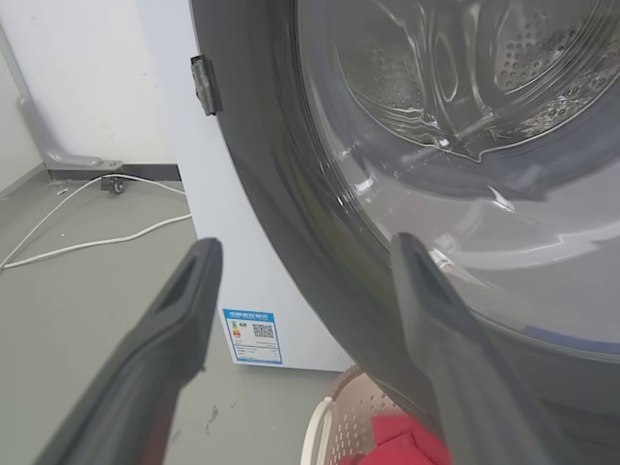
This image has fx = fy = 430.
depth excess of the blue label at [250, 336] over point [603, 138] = 8.4 inches.
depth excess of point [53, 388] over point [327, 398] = 9.1 inches.
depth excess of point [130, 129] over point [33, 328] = 12.7 inches.
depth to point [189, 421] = 23.4 inches.
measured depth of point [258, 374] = 25.3 inches.
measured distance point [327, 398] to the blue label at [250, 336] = 7.1 inches.
